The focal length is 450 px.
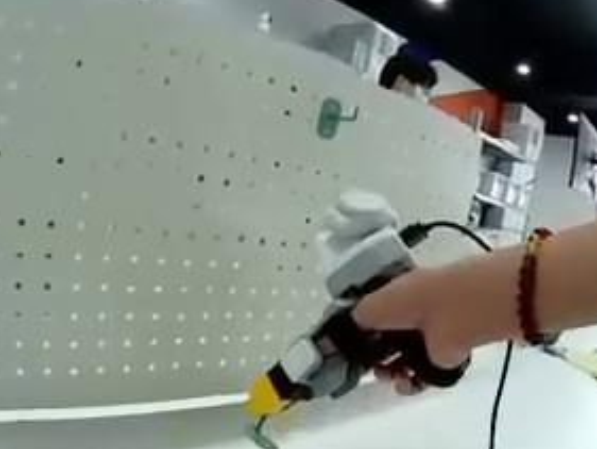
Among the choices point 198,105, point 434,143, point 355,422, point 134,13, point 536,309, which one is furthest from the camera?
point 434,143

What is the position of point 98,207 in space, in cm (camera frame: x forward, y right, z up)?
(34.7, -16.6, 1.7)

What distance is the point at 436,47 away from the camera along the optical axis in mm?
4243

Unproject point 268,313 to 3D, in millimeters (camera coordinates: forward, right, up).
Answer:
(466, -32, -93)

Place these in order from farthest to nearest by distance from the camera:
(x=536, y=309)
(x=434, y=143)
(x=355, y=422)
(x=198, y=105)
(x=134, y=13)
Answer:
1. (x=434, y=143)
2. (x=355, y=422)
3. (x=198, y=105)
4. (x=134, y=13)
5. (x=536, y=309)

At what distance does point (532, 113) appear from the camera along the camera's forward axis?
181.75 inches

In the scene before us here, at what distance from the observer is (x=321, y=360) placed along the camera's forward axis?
0.304 meters

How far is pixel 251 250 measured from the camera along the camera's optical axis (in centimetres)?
44.2

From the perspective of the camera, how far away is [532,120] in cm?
458.7

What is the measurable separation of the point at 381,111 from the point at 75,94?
332 millimetres

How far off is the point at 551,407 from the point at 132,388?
0.571m

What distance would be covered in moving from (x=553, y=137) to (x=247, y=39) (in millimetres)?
5455

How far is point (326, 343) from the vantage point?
306 millimetres

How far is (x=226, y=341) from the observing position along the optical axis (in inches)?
17.38

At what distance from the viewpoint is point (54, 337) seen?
0.338 metres

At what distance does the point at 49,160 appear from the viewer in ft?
1.039

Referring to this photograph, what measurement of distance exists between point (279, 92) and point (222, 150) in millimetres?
81

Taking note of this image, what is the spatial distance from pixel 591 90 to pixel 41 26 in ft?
17.745

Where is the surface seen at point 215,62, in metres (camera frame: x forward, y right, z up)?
(0.383, -0.076, 0.146)

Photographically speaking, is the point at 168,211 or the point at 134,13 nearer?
the point at 134,13

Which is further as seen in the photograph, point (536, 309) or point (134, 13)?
point (134, 13)

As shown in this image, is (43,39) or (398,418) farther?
(398,418)

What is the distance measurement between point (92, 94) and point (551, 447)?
603 millimetres
